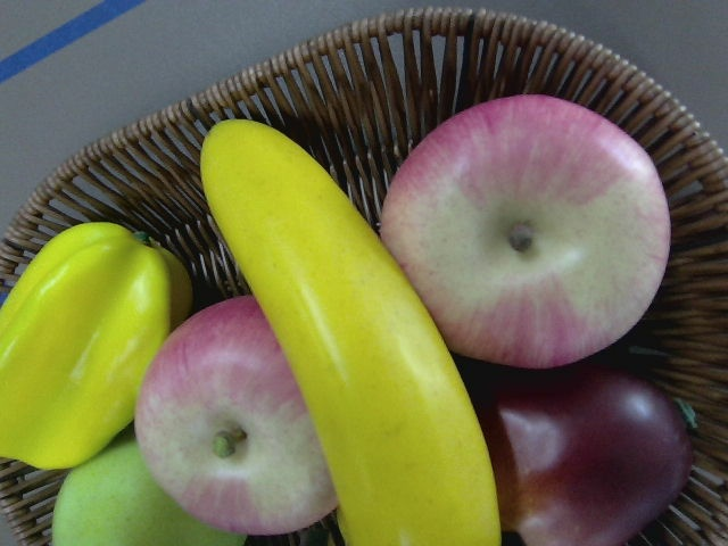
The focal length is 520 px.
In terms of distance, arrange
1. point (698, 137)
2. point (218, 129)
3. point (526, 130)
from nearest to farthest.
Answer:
point (526, 130)
point (698, 137)
point (218, 129)

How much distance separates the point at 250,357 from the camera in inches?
6.29

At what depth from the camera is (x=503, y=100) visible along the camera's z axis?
146mm

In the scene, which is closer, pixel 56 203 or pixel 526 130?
pixel 526 130

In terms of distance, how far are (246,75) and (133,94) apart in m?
0.09

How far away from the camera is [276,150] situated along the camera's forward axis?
16.8cm

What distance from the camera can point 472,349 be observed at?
151 millimetres

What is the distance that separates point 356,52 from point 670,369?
0.530ft

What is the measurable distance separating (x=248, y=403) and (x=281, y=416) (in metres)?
0.01

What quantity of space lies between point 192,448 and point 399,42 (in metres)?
0.16

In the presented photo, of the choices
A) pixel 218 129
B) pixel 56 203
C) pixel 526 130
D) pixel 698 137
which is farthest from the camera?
pixel 56 203

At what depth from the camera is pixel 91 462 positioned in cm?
19.9

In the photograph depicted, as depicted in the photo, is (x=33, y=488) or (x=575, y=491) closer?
(x=575, y=491)

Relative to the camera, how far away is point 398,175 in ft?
0.52

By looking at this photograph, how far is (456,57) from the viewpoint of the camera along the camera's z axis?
0.603 ft

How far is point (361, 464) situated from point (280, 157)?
9.4cm

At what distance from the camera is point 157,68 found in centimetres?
24.8

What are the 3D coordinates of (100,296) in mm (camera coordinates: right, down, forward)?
(-94, 9, 187)

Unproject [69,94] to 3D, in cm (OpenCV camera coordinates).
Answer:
(-14.6, -8.7, 26.0)

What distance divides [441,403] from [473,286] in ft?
0.11

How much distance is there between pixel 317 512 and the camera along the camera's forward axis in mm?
166

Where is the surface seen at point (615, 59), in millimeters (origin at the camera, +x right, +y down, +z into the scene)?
(79, -67, 165)

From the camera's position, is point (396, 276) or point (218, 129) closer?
point (396, 276)
